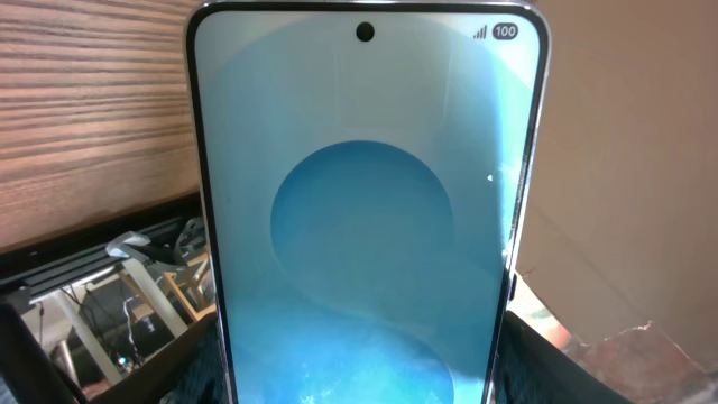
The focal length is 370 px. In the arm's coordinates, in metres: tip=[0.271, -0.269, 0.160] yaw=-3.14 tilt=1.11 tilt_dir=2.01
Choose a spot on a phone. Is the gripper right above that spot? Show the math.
Phone: pixel (367, 100)
Going straight down, the gripper lands at: (356, 331)
Error right in the picture ≈ 0.034 m
Error up in the picture ≈ 0.029 m
Picture right, in the arm's axes = (cos(yaw), sin(yaw)) = (cos(-3.14), sin(-3.14)) = (-1.000, -0.002)
Picture up, in the arm's axes = (-sin(yaw), cos(yaw)) = (0.002, -1.000)
Move = error right * picture right + error up * picture up = 0.034 * (-1.000, -0.002) + 0.029 * (0.002, -1.000) = (-0.034, -0.029) m
New position = tip + move = (0.271, -0.269) + (-0.034, -0.029) = (0.237, -0.298) m
Distance to move = sqrt((-0.034)^2 + (-0.029)^2) = 0.045 m
Lined up (within 0.02 m)? 0.045 >= 0.02, so no
